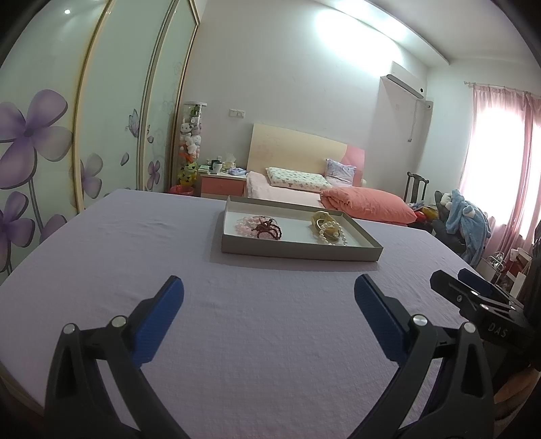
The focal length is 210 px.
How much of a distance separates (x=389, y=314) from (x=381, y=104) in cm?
311.9

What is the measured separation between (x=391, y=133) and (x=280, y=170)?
180.3 centimetres

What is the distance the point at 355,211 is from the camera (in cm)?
134.1

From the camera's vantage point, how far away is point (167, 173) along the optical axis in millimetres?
2109

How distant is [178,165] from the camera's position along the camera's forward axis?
6.659 feet

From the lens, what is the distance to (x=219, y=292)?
258 millimetres

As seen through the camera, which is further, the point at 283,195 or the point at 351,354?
the point at 283,195

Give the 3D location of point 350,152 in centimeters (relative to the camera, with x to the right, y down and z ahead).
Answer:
(103.2, -87.2, 241.0)

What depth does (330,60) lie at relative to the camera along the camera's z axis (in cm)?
193.6

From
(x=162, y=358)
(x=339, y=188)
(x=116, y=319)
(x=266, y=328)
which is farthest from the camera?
(x=339, y=188)

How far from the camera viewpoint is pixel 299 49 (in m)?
1.843

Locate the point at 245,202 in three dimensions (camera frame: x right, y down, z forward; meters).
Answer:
(-0.062, -0.047, 0.525)

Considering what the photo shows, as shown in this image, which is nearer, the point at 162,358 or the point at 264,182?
the point at 162,358

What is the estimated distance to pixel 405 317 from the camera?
64 millimetres

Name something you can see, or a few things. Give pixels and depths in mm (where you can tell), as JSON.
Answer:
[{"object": "white pearl string", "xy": [336, 234]}, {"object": "shallow grey tray", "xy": [298, 252], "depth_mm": 359}, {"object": "dark red bead bracelet", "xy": [269, 230]}, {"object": "lavender cloth", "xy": [237, 321], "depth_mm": 221}]

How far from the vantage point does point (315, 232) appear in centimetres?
48.1

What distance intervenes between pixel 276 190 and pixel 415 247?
1.442 metres

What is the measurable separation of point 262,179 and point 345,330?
1976 millimetres
